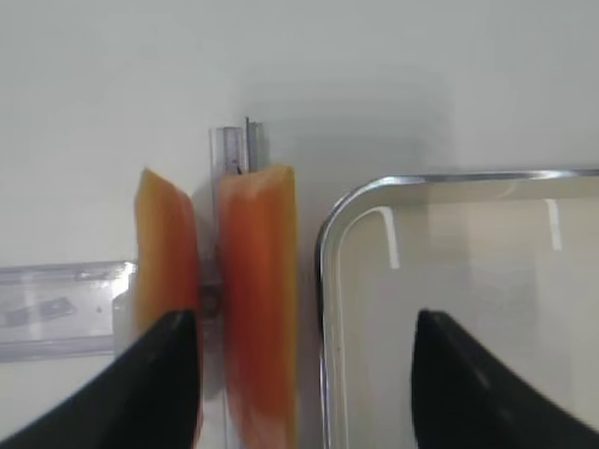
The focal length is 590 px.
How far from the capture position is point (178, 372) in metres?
0.103

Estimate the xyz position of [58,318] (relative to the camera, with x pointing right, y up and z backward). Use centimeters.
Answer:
(-9.0, -3.5, -22.3)

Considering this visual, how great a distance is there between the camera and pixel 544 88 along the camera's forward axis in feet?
0.766

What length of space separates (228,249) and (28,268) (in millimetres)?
78

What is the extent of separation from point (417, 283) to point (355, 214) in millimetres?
38

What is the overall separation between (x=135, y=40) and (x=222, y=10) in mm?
35

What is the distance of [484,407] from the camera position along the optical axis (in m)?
0.082

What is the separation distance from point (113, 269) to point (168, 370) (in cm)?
13.6

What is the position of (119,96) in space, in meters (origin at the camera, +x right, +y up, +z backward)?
(-0.068, 0.048, -0.221)

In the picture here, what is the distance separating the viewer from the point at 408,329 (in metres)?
0.236

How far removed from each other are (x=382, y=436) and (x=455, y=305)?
5.9 centimetres

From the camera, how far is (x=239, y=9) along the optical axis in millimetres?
223

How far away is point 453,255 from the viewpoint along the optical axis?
23.6 cm

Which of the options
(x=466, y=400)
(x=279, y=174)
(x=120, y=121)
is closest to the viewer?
(x=466, y=400)

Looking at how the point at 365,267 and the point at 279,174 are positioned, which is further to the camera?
the point at 365,267

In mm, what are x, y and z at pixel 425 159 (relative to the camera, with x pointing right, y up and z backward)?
(50, 26, -232)

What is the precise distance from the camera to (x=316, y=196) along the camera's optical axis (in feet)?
0.752

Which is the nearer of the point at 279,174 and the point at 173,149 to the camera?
the point at 279,174

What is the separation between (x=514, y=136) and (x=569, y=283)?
2.52 inches

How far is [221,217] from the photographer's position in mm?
218

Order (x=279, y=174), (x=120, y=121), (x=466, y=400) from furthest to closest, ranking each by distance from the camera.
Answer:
(x=120, y=121), (x=279, y=174), (x=466, y=400)

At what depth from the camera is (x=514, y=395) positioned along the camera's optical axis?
8.5 cm

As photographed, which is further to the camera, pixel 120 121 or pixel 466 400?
pixel 120 121
